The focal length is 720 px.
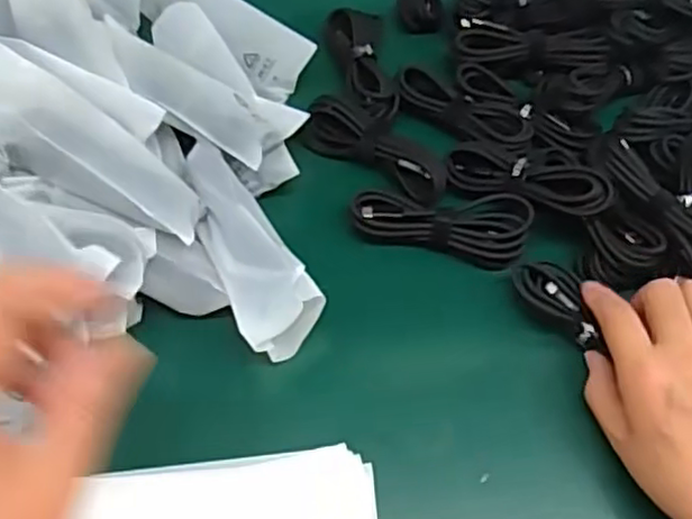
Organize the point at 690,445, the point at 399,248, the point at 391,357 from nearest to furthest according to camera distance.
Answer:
1. the point at 690,445
2. the point at 391,357
3. the point at 399,248

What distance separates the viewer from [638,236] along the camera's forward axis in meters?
0.42

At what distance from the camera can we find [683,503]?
33.5 centimetres

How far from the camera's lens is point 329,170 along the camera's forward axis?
498 mm

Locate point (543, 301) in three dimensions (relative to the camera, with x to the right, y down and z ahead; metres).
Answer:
(0.119, 0.025, 0.423)

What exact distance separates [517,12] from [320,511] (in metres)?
0.37

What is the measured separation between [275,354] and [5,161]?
0.19 meters

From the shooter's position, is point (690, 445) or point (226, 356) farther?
point (226, 356)

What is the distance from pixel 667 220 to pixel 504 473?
17.3cm

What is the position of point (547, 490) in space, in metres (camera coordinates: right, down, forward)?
(0.109, 0.124, 0.377)

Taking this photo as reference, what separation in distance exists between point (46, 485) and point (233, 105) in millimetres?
273

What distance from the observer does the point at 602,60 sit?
19.81 inches

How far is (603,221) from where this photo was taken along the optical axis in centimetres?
42.9

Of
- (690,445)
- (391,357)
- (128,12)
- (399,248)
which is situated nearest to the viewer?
(690,445)

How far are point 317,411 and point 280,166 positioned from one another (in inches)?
6.22

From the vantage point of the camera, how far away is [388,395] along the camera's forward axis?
16.08 inches

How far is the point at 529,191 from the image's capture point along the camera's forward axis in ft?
1.45

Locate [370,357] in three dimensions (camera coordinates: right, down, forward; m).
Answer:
(0.015, 0.059, 0.427)

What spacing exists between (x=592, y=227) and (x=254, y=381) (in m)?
0.22

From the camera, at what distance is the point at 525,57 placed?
50.8 cm

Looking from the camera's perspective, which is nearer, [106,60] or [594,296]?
[594,296]

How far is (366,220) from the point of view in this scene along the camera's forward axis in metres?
0.45
